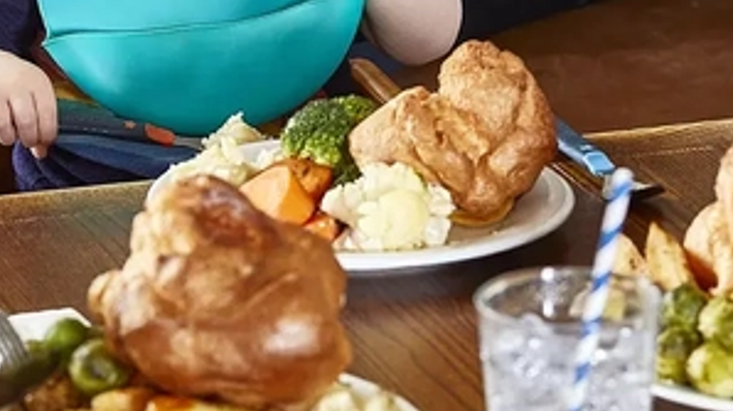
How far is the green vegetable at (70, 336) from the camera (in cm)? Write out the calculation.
Opposite edges: (50, 352), (82, 320)
True size across the view ≈ 1.9 cm
Size in the image = √((82 - 50)² + (352 - 320)²) = 45 px
Focal length ≈ 3420 px
Depth = focal length × true size / size in the image = 3420 × 1.9 / 45 = 144.4 cm
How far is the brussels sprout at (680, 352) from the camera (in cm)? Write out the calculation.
Opposite edges: (677, 327), (677, 384)
True size across the view ≈ 2.5 cm
Size in the image = 384 - 327 = 57 px
Depth = focal length × true size / size in the image = 3420 × 2.5 / 57 = 150.0 cm
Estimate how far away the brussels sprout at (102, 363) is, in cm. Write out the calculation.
Opposite edges: (82, 343), (119, 389)
True size across the view ≈ 2.4 cm
Size in the image = √((119 - 82)² + (389 - 343)²) = 59 px
Depth = focal length × true size / size in the image = 3420 × 2.4 / 59 = 139.1 cm
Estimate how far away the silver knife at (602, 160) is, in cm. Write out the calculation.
Opposite edges: (555, 122), (661, 192)
True size across the view ≈ 6.6 cm
Size in the image = √((661 - 555)² + (192 - 122)²) = 127 px
Depth = focal length × true size / size in the image = 3420 × 6.6 / 127 = 177.7 cm
